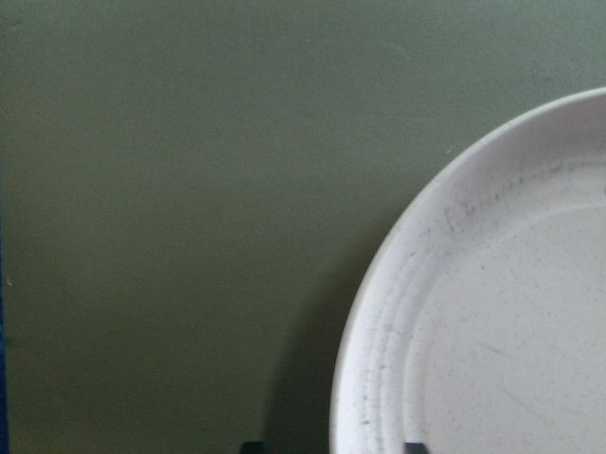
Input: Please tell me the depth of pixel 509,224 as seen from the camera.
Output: 168 millimeters
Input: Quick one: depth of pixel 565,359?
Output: 169 millimeters
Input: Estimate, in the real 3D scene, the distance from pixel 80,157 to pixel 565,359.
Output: 200 millimeters
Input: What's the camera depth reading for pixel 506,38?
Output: 177 millimeters
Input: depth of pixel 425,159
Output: 174 millimeters
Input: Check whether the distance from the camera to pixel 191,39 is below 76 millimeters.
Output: no
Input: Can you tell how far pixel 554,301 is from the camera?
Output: 170 millimeters
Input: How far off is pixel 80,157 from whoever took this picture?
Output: 165 millimeters
